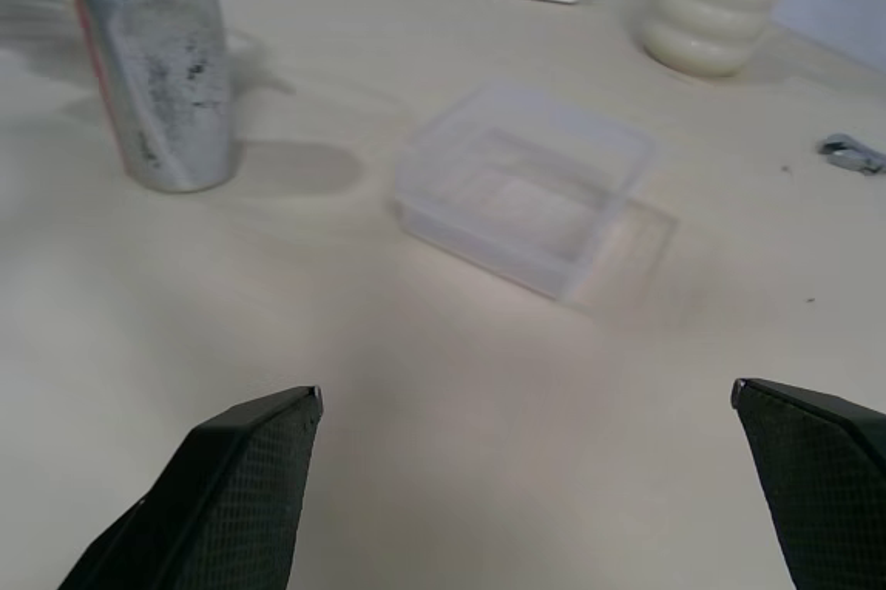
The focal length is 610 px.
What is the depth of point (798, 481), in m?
0.083
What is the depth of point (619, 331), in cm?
27.8
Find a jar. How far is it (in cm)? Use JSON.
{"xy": [704, 25], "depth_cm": 48.8}
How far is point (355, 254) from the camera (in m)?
0.283
